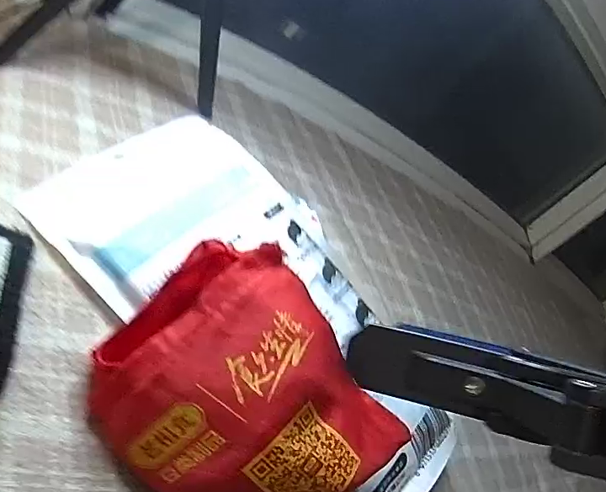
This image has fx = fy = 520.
From the lens, the point at <184, 3> is about 468 mm away.
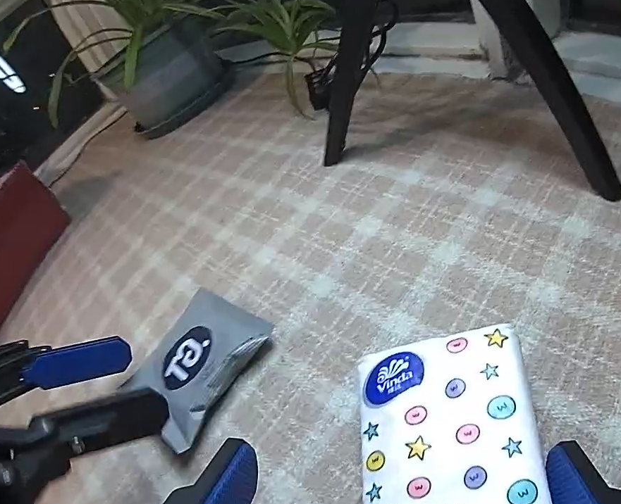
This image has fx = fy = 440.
From the lens, the point at <100, 256> is about 351 mm away.
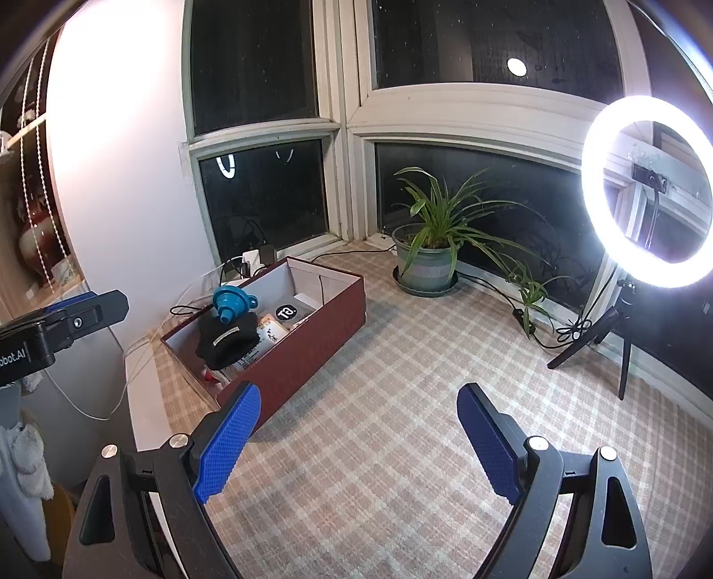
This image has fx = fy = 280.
From the lens, the point at <175, 429> is about 325 mm away.
